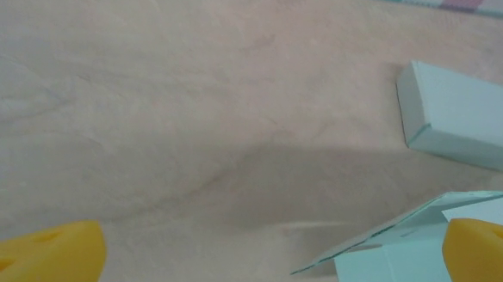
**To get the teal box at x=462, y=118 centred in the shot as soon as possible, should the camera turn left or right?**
right

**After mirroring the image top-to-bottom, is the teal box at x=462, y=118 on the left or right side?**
right

